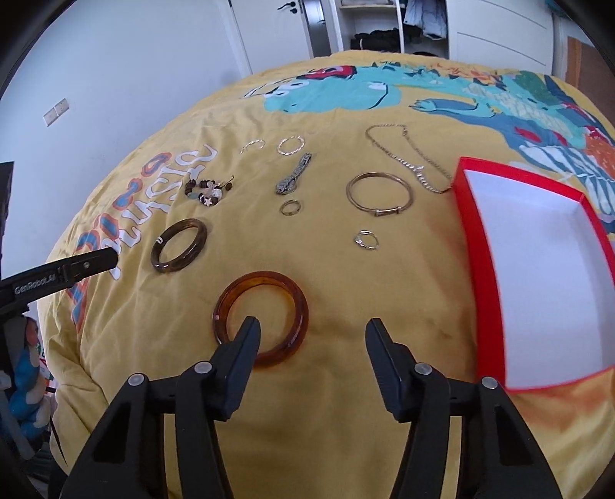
Q: How far away from the viewer does pixel x=130, y=182 sit?
Options: 0.256 m | 0.380 m
A: 0.380 m
Q: What's the camera depth reading for pixel x=339, y=154?
Options: 0.278 m | 0.519 m
A: 0.278 m
Q: I'd like the distance from the camera to pixel x=244, y=160.
Options: 0.634 m | 2.591 m | 0.314 m | 1.282 m
A: 0.314 m
Q: Is the distance from the camera to pixel x=440, y=314 smaller than the distance from the camera to pixel x=422, y=98?
Options: Yes | No
A: Yes
Q: What's the depth of pixel x=296, y=84 in this frame?
Options: 3.587 m | 1.893 m | 0.527 m | 0.999 m
A: 0.527 m
